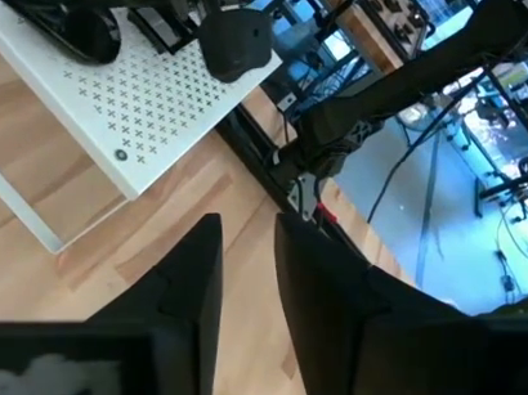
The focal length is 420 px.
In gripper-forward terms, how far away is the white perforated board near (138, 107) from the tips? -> That'd be 23.0 centimeters.
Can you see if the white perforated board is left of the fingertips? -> yes
